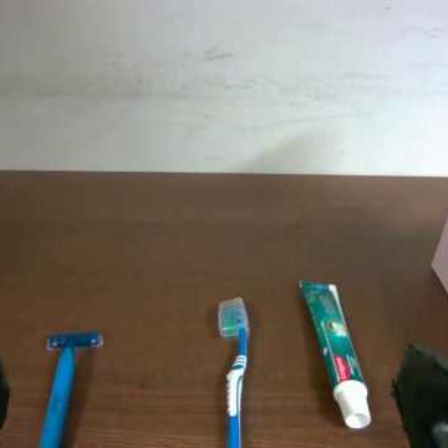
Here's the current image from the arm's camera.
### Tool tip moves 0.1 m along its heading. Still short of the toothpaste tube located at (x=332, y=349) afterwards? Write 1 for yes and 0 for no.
1

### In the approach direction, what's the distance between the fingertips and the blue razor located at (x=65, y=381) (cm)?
~13.6 cm

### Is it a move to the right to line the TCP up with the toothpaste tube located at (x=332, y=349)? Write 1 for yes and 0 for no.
1

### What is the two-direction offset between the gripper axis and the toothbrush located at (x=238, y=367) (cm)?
Right by 2.4 cm, down by 15.1 cm

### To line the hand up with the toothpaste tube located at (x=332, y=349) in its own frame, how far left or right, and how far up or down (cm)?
Right by 9.4 cm, down by 14.1 cm

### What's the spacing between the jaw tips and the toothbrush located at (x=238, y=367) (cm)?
~21.3 cm

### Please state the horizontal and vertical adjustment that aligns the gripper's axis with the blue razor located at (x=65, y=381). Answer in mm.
Left by 99 mm, down by 153 mm

